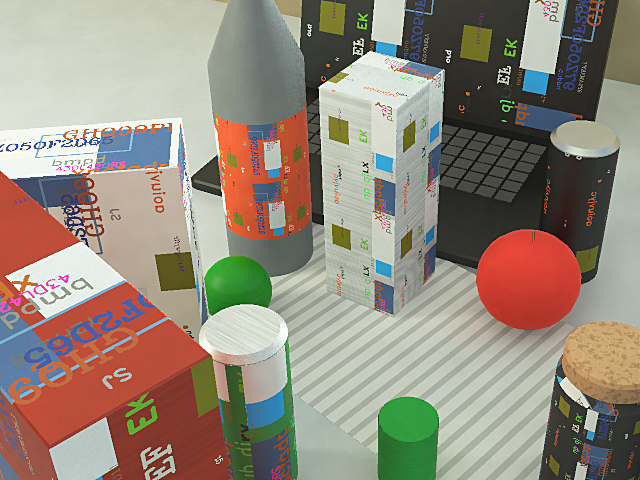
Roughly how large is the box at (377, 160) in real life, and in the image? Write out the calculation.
Actual size: about 20.5 cm
Edge pixels: (370, 308), (383, 54)
Size in the image = sqrt((383 - 370)^2 + (308 - 54)^2) = 254 px
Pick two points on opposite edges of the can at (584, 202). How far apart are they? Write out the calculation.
Actual size: about 5.1 cm
Edge pixels: (543, 195), (608, 206)
Size in the image = sqrt((608 - 543)^2 + (206 - 195)^2) = 66 px
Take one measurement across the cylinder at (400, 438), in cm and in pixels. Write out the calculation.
Actual size: about 3.7 cm
Edge pixels: (378, 438), (437, 438)
Size in the image = 437 - 378 = 59 px
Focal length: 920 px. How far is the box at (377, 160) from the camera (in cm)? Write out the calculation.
Distance from the camera = focal length * actual size / size in the image = 920 * 20.5 / 254 = 74.3 cm
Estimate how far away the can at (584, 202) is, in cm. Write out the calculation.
Distance from the camera = focal length * actual size / size in the image = 920 * 5.1 / 66 = 71.1 cm
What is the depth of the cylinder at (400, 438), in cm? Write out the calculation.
Distance from the camera = focal length * actual size / size in the image = 920 * 3.7 / 59 = 57.7 cm
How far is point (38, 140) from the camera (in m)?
0.60
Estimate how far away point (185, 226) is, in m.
0.60
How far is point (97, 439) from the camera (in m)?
0.30
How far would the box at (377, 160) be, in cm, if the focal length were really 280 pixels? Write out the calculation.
Distance from the camera = focal length * actual size / size in the image = 280 * 20.5 / 254 = 22.6 cm
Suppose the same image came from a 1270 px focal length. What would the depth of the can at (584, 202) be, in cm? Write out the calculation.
Distance from the camera = focal length * actual size / size in the image = 1270 * 5.1 / 66 = 98.1 cm
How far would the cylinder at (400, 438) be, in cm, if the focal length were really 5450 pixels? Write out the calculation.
Distance from the camera = focal length * actual size / size in the image = 5450 * 3.7 / 59 = 341.8 cm
